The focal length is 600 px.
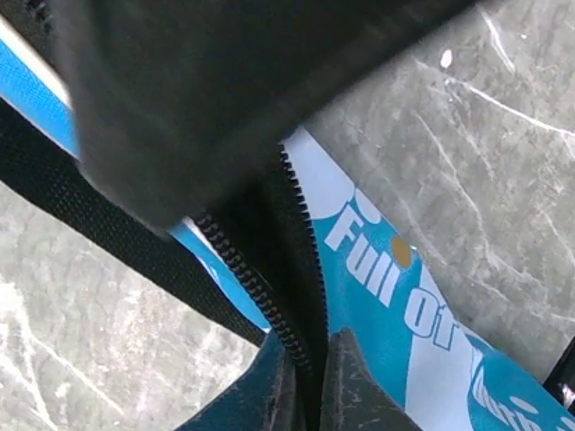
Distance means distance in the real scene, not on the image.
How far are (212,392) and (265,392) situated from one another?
215 mm

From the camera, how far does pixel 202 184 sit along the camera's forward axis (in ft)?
0.202

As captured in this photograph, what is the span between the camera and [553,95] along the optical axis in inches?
11.12

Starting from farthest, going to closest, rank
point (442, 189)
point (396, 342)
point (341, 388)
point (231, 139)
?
point (442, 189), point (396, 342), point (341, 388), point (231, 139)

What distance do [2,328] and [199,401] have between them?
0.326 ft

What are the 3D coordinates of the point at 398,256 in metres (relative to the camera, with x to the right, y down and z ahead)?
(0.037, 0.014, 0.194)

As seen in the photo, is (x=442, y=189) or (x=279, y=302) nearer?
(x=279, y=302)

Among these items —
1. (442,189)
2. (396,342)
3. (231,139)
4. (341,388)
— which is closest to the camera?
(231,139)

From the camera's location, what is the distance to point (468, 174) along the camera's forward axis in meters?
0.287

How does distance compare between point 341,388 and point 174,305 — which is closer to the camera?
point 341,388

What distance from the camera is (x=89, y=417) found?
30.2cm

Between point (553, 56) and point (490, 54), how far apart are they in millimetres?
31

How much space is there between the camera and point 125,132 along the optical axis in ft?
0.194

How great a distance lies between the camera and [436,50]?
280mm

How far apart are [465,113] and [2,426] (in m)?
0.273

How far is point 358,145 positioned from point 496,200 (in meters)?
0.074

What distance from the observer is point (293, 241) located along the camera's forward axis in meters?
0.114

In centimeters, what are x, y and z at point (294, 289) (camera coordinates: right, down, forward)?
(0.2, 1.4, 11.3)

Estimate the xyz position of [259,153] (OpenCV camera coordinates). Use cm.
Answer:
(-0.2, -0.6, 6.0)

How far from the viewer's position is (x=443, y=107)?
0.283 meters

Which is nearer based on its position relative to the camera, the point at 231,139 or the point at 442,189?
the point at 231,139

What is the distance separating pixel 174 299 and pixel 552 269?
18.9 centimetres

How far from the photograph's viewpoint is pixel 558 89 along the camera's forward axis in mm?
282
